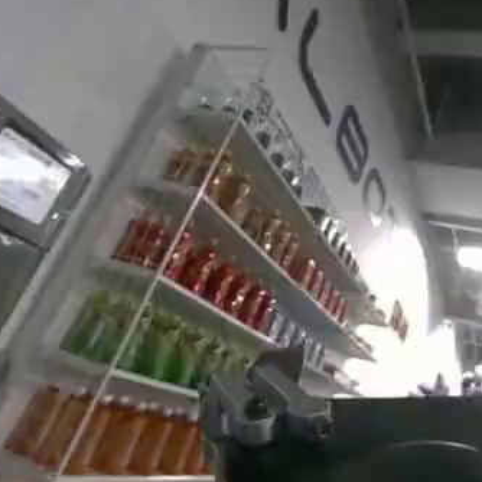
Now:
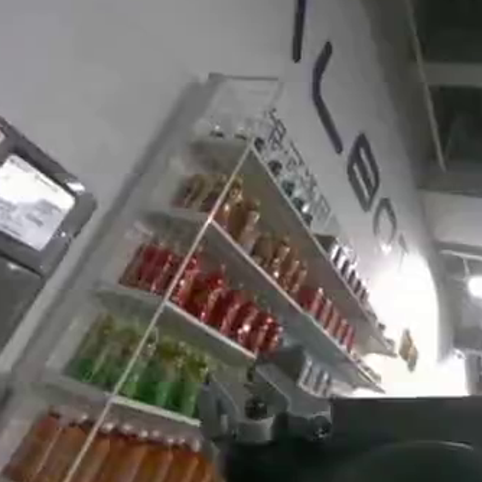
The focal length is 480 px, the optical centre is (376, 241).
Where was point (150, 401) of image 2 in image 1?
[148, 374]
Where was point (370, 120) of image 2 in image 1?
[357, 91]
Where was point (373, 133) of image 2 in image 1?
[361, 104]
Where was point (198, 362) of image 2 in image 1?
[193, 335]
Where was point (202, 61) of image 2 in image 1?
[188, 28]
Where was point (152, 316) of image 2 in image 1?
[146, 291]
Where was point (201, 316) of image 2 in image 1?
[194, 289]
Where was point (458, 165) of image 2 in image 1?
[446, 135]
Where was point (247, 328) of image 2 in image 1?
[241, 300]
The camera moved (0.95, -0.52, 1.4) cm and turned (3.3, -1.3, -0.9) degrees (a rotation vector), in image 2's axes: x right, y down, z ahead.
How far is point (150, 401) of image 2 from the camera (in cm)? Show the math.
In image 1: (148, 374)
Lens distortion: small
Without the rotation = (148, 374) rotated by (-3.3, 1.3, 0.9) degrees = (155, 399)
Shift in x = 155 - 150 = 5 px, too small to triangulate
Depth by eye ≈ 162.2 cm
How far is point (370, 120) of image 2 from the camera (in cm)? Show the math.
In image 1: (357, 91)
Lens distortion: small
Without the rotation = (357, 91) rotated by (-3.3, 1.3, 0.9) degrees = (370, 121)
Shift in y = 121 - 120 = 1 px, too small to triangulate
Depth by eye ≈ 366.7 cm
